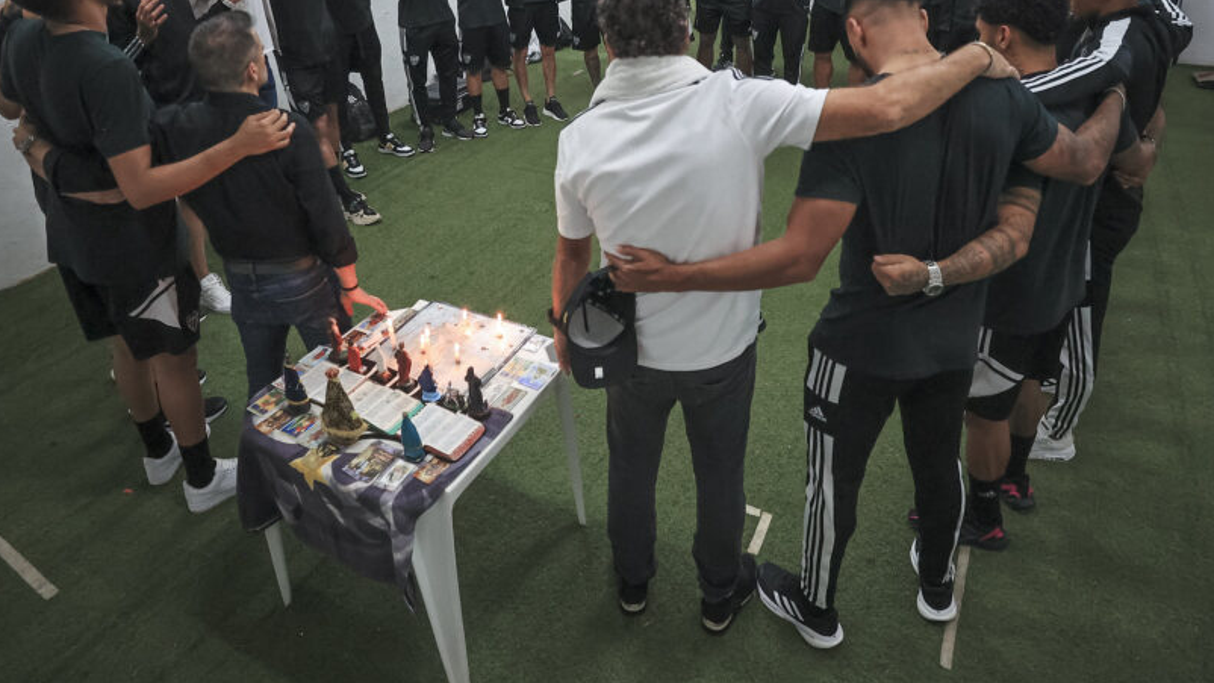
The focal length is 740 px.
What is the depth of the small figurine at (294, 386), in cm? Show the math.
Opposite edges: (285, 364), (304, 413)
True span ≈ 14.3 cm
Apparent span = sqrt((304 - 285)^2 + (413 - 364)^2) = 53 px
Depth = focal length * true span / apparent span = 740 * 14.3 / 53 = 199.7 cm
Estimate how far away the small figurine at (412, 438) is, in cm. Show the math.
Opposite edges: (405, 413), (420, 463)
True span ≈ 12.9 cm
Apparent span = sqrt((420 - 405)^2 + (463 - 413)^2) = 52 px
Depth = focal length * true span / apparent span = 740 * 12.9 / 52 = 183.6 cm
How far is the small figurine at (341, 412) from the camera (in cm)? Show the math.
Opposite edges: (326, 371), (360, 438)
True span ≈ 19.2 cm
Apparent span = sqrt((360 - 326)^2 + (438 - 371)^2) = 75 px
Depth = focal length * true span / apparent span = 740 * 19.2 / 75 = 189.4 cm
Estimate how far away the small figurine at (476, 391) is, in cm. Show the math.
Opposite edges: (471, 367), (479, 421)
True span ≈ 14.7 cm
Apparent span = sqrt((479 - 471)^2 + (421 - 367)^2) = 55 px
Depth = focal length * true span / apparent span = 740 * 14.7 / 55 = 197.8 cm
